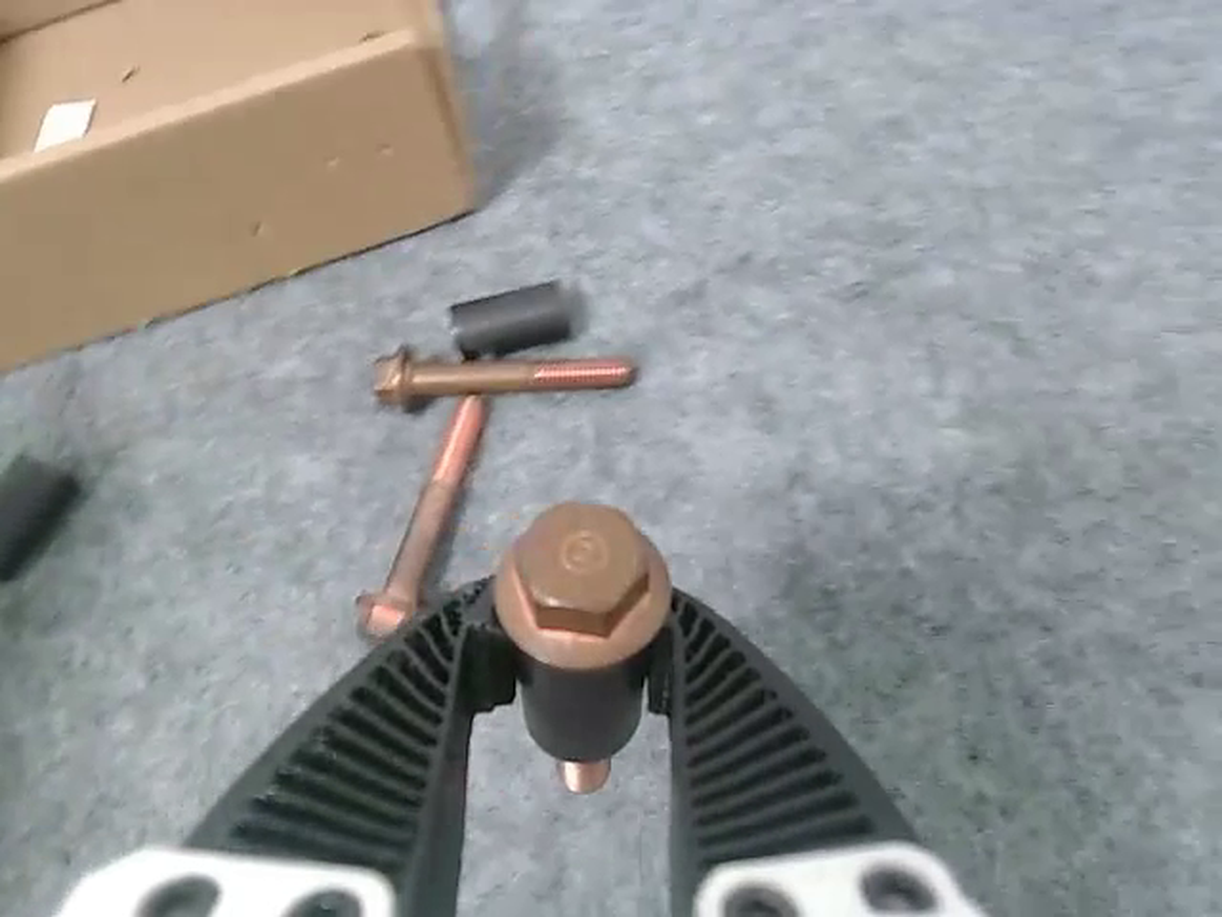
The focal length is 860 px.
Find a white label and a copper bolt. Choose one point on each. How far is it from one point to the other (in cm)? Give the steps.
White label: pixel (65, 123), depth ≈ 33.6 cm
Copper bolt: pixel (384, 610), depth ≈ 22.0 cm
Offset in the image plane ≈ 23.2 cm
Depth offset = 33.6 - 22.0 = 11.6 cm
Straight-line distance = sqrt(offset in the image plane^2 + depth offset^2) = sqrt(23.2^2 + 11.6^2) = 25.9 cm
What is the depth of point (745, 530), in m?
0.24
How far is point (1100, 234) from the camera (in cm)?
27.0
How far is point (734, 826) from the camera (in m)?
0.08
